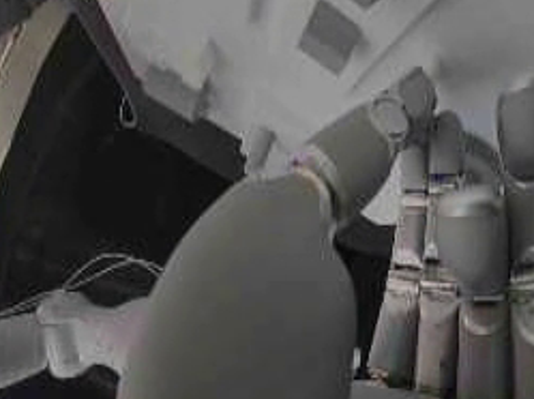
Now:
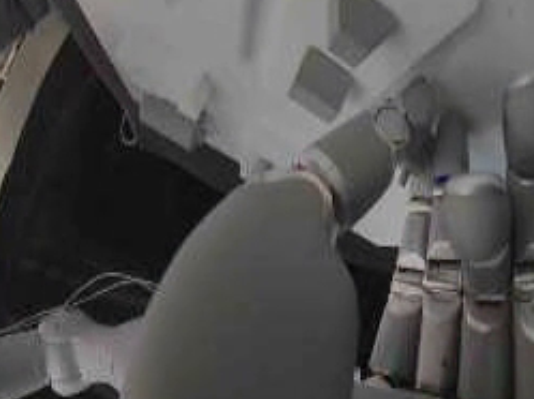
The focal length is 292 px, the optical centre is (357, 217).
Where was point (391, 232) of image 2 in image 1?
[391, 211]
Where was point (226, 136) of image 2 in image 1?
[228, 108]
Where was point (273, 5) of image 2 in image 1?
out of view
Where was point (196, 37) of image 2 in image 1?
out of view
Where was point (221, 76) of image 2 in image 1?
[228, 41]
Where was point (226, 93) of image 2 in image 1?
[231, 60]
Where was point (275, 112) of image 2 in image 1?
[280, 77]
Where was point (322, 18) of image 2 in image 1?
out of view
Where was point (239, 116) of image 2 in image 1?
[243, 85]
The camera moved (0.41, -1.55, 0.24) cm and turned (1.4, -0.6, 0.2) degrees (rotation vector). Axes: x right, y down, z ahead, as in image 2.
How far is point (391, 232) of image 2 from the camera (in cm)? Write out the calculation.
Match in image 1: (391, 211)
Lens distortion: small
Corrected for the turn = (391, 211) rotated by (-1.4, 0.6, -0.2) degrees = (394, 218)
Disparity in y = 218 - 232 = -14 px
Pixels from centre = 218 - 217 = 1 px
Depth = (focal length · move down - pixels from centre · move ahead) / disparity = (292 · (-1.55) - 1 · 0.24) / (-14) = (-452.6 - 0.24) / (-14) = -452.84 / (-14) = 32.3 cm
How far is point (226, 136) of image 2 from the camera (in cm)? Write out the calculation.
Match in image 1: (228, 108)
Lens distortion: too large to triangulate
Depth by eye ≈ 27.9 cm
